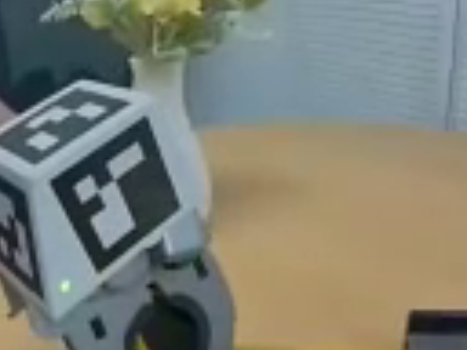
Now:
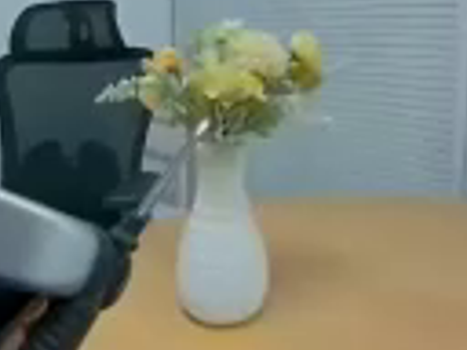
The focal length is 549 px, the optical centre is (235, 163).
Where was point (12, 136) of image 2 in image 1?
[6, 64]
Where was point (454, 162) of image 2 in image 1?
[437, 96]
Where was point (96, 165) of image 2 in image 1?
hidden
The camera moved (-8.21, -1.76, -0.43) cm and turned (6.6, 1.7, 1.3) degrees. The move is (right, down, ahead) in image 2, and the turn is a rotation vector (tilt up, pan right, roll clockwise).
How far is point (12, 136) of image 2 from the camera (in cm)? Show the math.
Match in image 1: (6, 64)
Lens distortion: too large to triangulate
Depth by eye ≈ 157.0 cm
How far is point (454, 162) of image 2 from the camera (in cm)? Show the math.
Match in image 1: (437, 96)
Lens distortion: too large to triangulate
Depth by eye ≈ 114.7 cm
